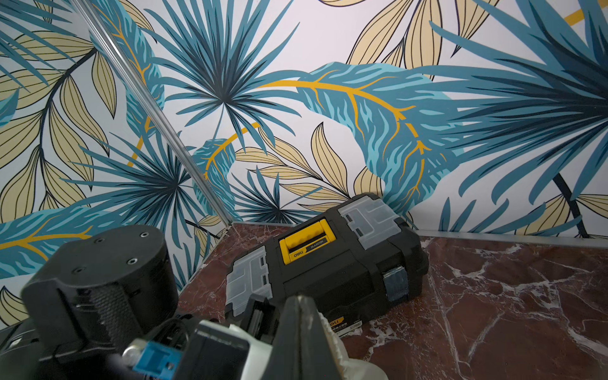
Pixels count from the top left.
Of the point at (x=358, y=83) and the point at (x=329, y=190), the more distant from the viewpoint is the point at (x=329, y=190).
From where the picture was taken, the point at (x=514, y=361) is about 36 cm away.
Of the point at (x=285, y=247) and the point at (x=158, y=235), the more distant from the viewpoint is the point at (x=285, y=247).
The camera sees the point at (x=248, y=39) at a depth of 51 cm.
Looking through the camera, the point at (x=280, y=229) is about 82 cm away.
